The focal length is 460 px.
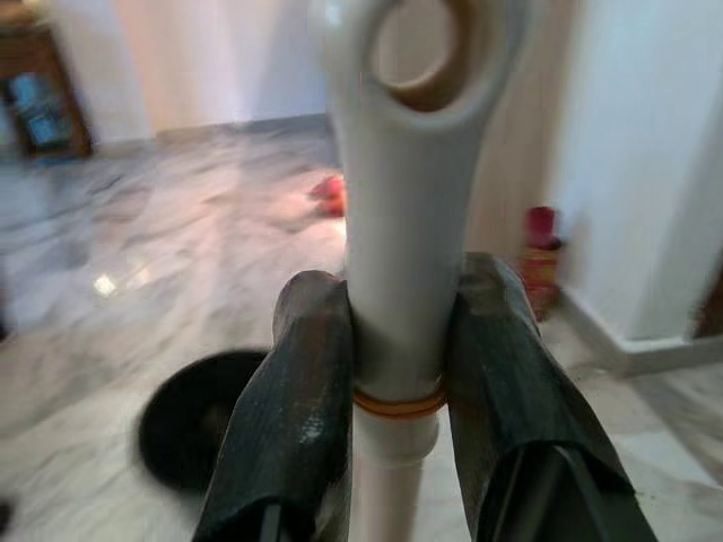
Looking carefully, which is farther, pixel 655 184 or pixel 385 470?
pixel 655 184

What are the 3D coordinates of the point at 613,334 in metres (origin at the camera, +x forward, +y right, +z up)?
(1.050, 0.566, -0.152)

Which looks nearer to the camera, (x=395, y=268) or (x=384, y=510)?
(x=395, y=268)

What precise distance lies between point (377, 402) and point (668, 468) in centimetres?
104.5

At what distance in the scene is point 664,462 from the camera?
89.2cm

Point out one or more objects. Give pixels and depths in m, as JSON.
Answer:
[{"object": "broom handle", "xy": [407, 225], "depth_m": 0.069}]

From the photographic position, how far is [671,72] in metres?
0.843

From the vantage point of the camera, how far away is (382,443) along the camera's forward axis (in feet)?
0.332

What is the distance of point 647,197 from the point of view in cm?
90.9

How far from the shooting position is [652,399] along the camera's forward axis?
1011 mm

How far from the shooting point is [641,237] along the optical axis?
3.078 feet

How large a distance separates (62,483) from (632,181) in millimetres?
1293

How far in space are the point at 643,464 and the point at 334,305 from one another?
104.3cm

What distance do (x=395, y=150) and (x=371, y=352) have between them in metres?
0.039

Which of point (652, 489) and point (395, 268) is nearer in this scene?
point (395, 268)

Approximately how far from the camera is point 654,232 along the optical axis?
0.904m

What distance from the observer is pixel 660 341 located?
1021 millimetres

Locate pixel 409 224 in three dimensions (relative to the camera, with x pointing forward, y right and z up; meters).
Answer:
(0.069, 0.006, 0.007)
